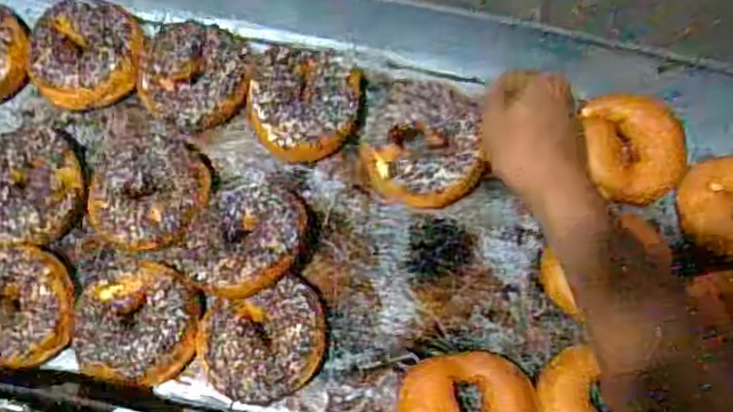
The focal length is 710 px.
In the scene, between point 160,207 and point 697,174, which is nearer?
point 160,207

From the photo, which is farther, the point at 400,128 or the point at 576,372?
the point at 400,128

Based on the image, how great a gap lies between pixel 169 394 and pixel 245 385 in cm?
7.0

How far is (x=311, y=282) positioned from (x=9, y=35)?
34.7 centimetres

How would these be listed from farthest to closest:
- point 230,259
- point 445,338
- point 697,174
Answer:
1. point 697,174
2. point 445,338
3. point 230,259

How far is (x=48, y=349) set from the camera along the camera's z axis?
520mm

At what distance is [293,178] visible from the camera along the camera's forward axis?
2.012ft

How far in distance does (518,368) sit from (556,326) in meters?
0.05

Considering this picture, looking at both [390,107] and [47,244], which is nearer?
[47,244]

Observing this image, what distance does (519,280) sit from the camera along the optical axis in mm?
612

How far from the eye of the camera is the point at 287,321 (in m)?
0.54

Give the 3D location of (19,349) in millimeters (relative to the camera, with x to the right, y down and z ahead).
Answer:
(-266, 109, 511)

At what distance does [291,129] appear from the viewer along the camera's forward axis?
0.60 meters

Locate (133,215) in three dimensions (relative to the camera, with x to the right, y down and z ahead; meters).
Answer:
(-0.191, 0.007, 0.567)

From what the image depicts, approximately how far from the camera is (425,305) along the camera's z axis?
0.59 meters

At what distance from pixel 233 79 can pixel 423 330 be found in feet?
0.88

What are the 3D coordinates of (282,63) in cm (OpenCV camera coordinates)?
(-7.5, -12.4, 63.0)

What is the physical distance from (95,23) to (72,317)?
265 mm

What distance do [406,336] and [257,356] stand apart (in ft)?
0.42

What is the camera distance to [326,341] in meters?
0.56

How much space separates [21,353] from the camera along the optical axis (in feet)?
1.68

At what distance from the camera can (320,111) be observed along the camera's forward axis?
1.998 feet

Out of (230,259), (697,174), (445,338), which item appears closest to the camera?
(230,259)
